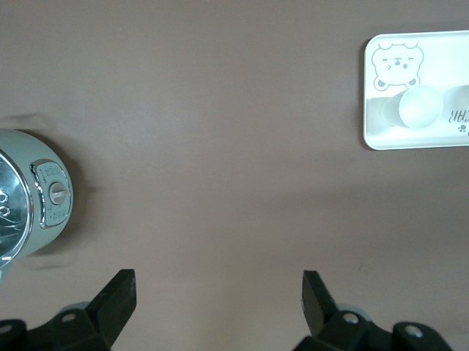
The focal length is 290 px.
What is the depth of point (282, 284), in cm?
62.0
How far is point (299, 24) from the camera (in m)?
0.544
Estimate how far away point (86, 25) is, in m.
0.538
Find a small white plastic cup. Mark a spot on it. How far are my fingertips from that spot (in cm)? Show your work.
Where the fingertips would meet: at (219, 285), depth ~ 16.4 cm
Small white plastic cup: at (415, 107), depth ~ 50.3 cm
Ahead = object depth - fingertip depth = 50.3 - 16.4 = 33.9 cm
Right of the fingertips ~ 33.0 cm
Down from the fingertips ~ -18.9 cm
Distance = sqrt(ahead**2 + right**2 + down**2) = sqrt(33.9**2 + 33.0**2 + (-18.9)**2) = 50.9 cm
